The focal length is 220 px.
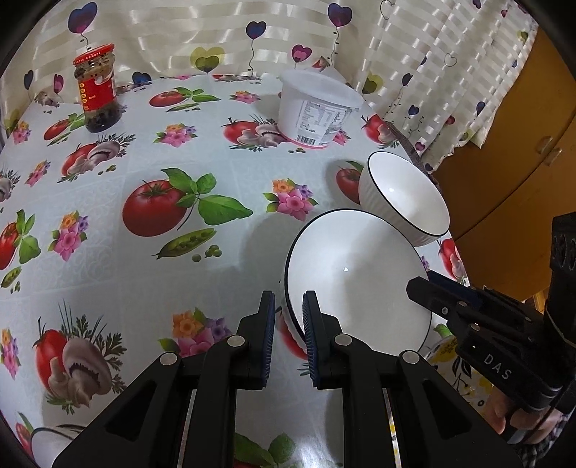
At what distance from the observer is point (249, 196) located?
22.3 centimetres

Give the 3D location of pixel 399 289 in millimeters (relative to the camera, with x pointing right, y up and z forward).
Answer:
(91, -39, 159)

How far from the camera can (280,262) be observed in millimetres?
196

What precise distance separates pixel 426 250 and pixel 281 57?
1.585 ft

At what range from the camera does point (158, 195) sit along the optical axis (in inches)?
7.65

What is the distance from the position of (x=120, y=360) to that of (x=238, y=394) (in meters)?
0.096

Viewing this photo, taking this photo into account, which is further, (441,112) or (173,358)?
(441,112)

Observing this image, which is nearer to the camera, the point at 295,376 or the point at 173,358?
the point at 173,358

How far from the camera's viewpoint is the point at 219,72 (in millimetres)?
365

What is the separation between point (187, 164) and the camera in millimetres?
224

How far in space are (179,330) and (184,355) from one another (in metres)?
0.020

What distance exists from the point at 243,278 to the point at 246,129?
0.218 meters

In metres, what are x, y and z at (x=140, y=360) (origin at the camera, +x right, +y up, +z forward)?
(-0.110, -0.090, 0.122)

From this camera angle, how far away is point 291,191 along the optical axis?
241mm

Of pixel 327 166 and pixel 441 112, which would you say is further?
pixel 441 112

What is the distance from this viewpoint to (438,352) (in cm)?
13.4

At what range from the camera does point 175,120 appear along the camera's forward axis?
0.261 metres

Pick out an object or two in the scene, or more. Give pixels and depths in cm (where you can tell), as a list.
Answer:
- deeper ribbed white bowl (406, 198): 25.6 cm
- red-lidded jar (97, 90)
- vegetable-print tablecloth (162, 172): 20.9 cm
- white plastic tub (316, 108): 23.4 cm
